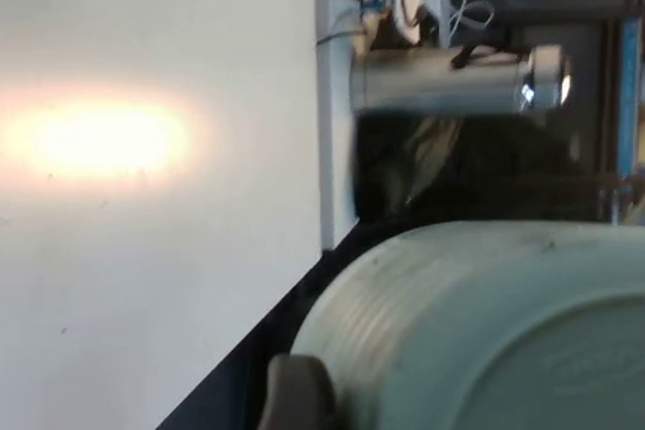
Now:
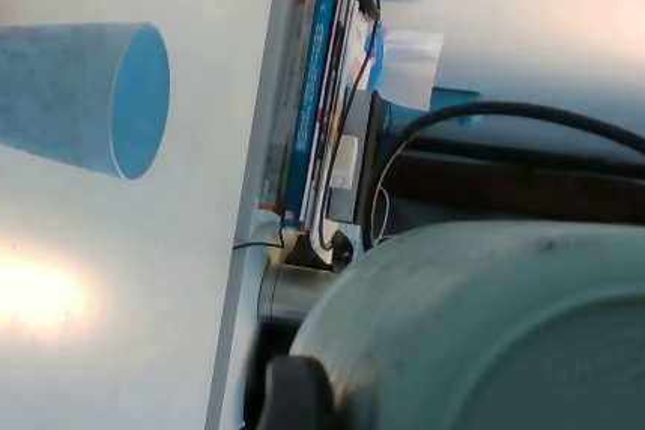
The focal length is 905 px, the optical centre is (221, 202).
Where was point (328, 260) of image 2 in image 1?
[415, 38]
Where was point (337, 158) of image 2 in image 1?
out of view
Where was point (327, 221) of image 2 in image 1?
out of view
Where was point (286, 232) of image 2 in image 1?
[367, 17]
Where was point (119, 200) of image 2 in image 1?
[194, 9]
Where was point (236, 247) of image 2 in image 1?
[319, 43]
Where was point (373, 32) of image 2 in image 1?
out of view
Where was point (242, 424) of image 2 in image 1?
[356, 221]
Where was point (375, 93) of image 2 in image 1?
out of view
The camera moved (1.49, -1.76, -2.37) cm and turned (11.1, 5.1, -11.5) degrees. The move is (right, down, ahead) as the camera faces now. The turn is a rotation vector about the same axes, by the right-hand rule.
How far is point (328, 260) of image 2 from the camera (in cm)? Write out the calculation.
Same point in image 1: (415, 38)
Lens distortion: small
Without the rotation = (415, 38) rotated by (-11.1, -5.1, 11.5) degrees = (341, 248)
Disparity in x = 341 − 328 = 13 px
Pixels from centre = 341 − 221 = 120 px
Depth = (focal length × move right − pixels from centre × move ahead) / disparity = (905 × 1.49 − 120 × (-2.37)) / 13 = (1348.45 − (-284.4)) / 13 = 1632.85 / 13 = 125.6 cm
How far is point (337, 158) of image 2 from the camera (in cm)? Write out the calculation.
Same point in image 1: out of view, so can't triangulate
Depth ≈ 114.0 cm
